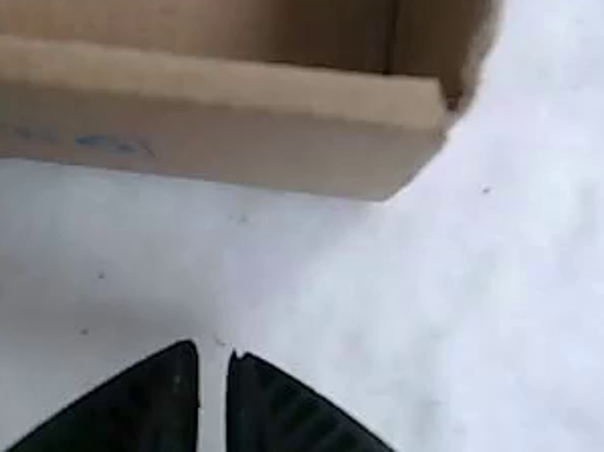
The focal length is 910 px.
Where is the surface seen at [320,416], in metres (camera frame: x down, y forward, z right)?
(0.026, 0.122, 0.002)

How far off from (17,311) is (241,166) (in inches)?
2.02

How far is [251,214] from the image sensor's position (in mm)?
168

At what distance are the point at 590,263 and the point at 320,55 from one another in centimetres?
6.3

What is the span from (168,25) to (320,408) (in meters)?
0.086

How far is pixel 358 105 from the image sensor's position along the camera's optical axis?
0.108 meters

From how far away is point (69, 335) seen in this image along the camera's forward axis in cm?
16.2

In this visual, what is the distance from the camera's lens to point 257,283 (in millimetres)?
166

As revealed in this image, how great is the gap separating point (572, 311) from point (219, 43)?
82mm

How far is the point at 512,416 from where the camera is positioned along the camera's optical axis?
0.539 ft

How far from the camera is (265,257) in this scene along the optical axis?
0.167m

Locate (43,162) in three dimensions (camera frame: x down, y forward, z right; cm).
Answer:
(-1.2, 16.7, -4.8)

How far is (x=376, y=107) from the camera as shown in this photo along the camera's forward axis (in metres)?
0.109

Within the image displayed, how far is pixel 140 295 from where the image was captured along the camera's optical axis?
0.164 meters

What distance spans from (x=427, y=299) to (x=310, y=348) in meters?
0.023

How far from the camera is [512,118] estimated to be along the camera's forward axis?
17.4 centimetres

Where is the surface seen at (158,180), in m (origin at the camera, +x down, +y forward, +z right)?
(-0.008, 0.168, -0.027)

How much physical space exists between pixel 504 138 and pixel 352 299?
42mm
